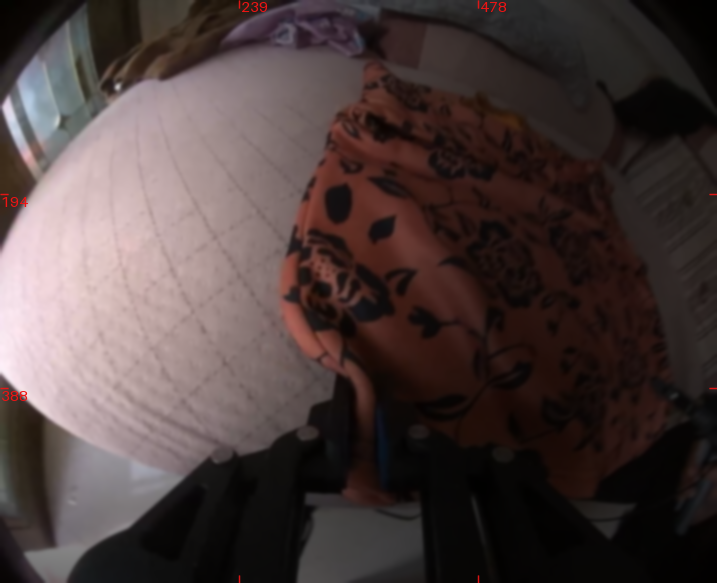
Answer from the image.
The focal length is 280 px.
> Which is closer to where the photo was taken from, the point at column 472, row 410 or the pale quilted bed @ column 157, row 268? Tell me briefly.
The point at column 472, row 410 is nearer.
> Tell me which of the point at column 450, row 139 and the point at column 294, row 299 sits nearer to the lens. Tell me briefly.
The nearer one is the point at column 294, row 299.
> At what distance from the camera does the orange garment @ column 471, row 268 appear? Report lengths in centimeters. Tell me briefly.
I'd say 14.2 cm.
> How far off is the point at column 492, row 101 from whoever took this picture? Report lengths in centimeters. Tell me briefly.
Approximately 39.7 cm.
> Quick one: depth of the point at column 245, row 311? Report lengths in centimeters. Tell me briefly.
Around 13.6 cm.
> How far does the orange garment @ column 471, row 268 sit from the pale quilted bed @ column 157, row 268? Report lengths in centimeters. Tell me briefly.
They're about 18.7 cm apart.
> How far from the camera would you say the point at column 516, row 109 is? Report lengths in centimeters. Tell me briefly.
It's roughly 42.9 cm from the lens.
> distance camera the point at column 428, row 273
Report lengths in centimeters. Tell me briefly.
It's 13.7 cm away.
